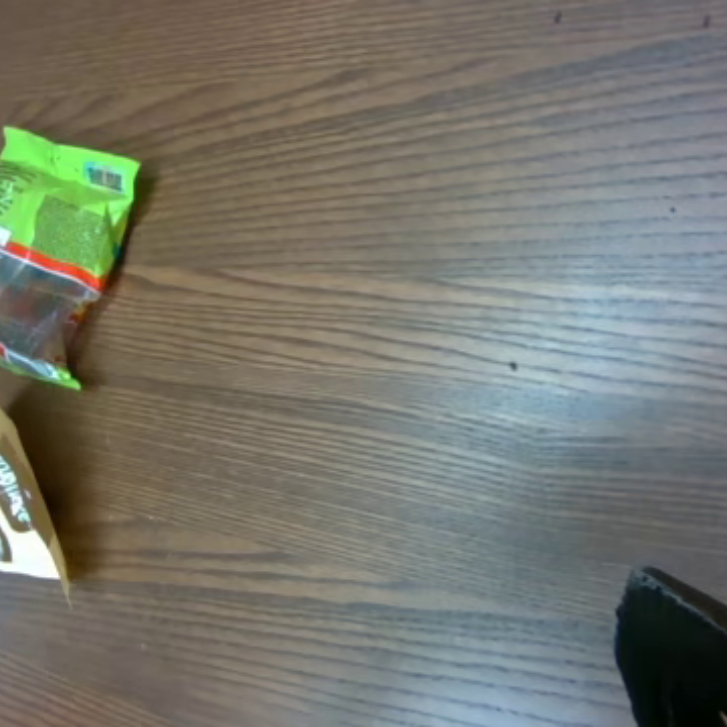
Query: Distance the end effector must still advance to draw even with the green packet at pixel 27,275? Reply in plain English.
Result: Depth-wise, along the approach, the green packet at pixel 27,275 lies in front of the fingers by 35.0 centimeters.
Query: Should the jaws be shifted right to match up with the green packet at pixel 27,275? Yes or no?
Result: no
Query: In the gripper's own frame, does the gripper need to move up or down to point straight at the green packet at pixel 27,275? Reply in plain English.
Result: To aim directly at the green packet at pixel 27,275, the end effector must shift, in its own frame, down.
